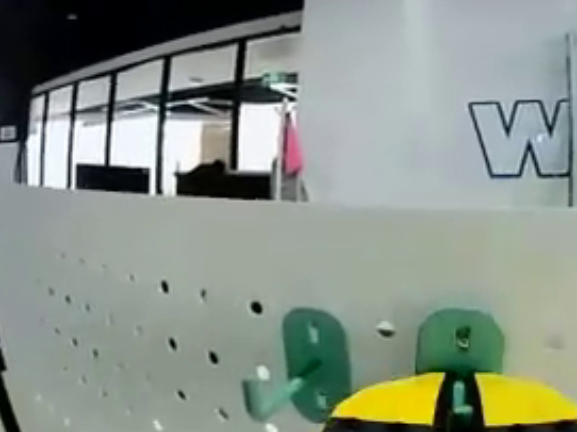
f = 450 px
Depth of the surface at x=73, y=77 from the viewer? [metres] A rough figure will do.
5.6

Estimate the camera's range to the surface at x=452, y=113. [metres] A rough figure will do.
2.5

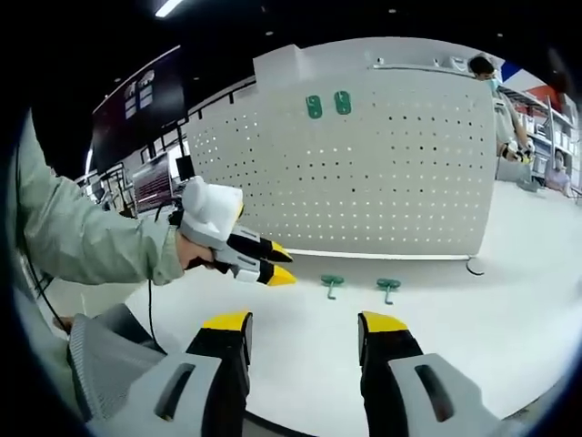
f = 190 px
Depth of the surface at x=337, y=272 from the viewer? [metres] A rough figure will do.
0.4

Estimate the camera's range to the surface at x=235, y=88. [metres] A rough figure will do.
3.1

